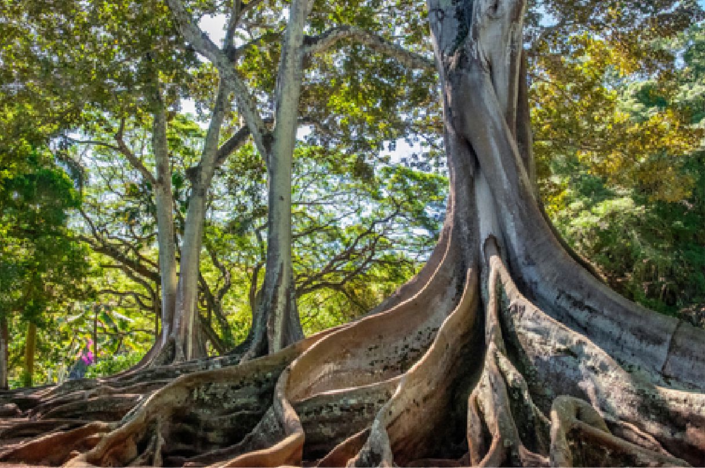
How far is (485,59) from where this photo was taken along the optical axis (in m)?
4.76

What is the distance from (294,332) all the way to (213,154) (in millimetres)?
3942

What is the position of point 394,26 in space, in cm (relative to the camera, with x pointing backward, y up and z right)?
(-985, 362, 73)

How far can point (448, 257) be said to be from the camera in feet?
14.7

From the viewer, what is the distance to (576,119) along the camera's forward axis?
9.22 metres

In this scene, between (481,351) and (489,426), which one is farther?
(481,351)

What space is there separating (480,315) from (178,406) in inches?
84.9

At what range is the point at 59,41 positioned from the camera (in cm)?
854

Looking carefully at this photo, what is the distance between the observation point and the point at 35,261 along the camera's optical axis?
1006 centimetres

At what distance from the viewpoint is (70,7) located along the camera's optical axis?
7949 millimetres

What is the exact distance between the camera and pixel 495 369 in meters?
3.20

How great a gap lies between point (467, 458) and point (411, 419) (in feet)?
1.21

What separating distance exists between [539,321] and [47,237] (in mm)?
9209

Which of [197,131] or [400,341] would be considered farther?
[197,131]

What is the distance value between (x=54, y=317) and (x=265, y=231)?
5701mm

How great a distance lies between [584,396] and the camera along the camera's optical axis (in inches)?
118

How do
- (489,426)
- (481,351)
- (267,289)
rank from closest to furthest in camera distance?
(489,426), (481,351), (267,289)

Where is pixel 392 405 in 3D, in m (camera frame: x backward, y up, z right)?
(-3.08, -0.93, 0.22)

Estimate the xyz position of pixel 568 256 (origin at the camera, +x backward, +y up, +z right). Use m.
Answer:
(-3.84, -0.16, 1.47)

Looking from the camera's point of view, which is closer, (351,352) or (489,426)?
(489,426)

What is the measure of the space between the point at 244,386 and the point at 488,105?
2856mm

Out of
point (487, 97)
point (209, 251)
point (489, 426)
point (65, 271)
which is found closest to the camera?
point (489, 426)

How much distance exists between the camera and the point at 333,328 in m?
4.39
